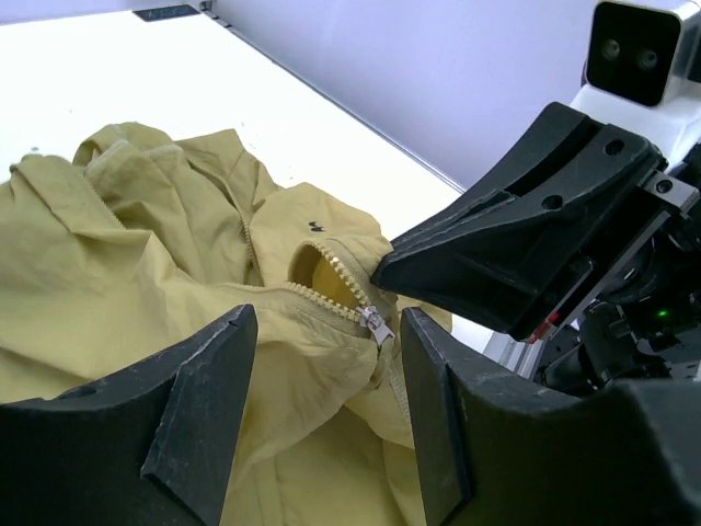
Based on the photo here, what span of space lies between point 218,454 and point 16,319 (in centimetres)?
25.0

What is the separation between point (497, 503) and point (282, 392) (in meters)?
0.15

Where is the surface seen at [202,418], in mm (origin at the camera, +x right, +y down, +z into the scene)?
(-32, 34, 97)

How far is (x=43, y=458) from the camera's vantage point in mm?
51

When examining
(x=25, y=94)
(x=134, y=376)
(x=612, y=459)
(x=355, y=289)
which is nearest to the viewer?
(x=612, y=459)

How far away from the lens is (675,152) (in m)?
0.19

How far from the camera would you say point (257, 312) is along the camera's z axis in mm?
188

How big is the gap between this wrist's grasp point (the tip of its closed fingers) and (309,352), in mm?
38

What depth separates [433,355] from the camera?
3.87 inches

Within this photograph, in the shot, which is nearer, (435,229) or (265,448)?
(435,229)

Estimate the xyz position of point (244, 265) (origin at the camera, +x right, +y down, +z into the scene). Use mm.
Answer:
(-90, -1, 396)

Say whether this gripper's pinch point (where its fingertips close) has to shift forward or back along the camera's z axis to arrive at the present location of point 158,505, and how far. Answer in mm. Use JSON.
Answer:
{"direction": "back", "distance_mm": 72}

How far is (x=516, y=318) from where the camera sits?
194mm

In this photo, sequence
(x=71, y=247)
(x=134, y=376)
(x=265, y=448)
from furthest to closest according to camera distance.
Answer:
(x=71, y=247) → (x=265, y=448) → (x=134, y=376)

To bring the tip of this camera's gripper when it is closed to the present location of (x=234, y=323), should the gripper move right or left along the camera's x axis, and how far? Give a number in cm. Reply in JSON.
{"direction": "left", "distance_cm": 2.6}

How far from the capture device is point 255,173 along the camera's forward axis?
0.47 meters

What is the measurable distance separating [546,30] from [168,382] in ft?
2.02

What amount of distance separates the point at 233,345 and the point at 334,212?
0.34m

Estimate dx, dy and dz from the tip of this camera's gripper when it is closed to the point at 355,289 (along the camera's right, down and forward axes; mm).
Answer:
(11, -8, 26)

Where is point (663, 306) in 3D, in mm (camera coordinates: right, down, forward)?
(204, 25, 271)

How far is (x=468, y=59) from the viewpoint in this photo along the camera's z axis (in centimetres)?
59.1

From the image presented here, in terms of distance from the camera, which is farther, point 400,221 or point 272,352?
point 400,221

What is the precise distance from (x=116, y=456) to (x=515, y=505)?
57mm

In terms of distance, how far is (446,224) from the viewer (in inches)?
7.09

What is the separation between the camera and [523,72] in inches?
22.21

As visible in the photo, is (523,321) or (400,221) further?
(400,221)

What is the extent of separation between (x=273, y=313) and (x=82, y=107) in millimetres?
453
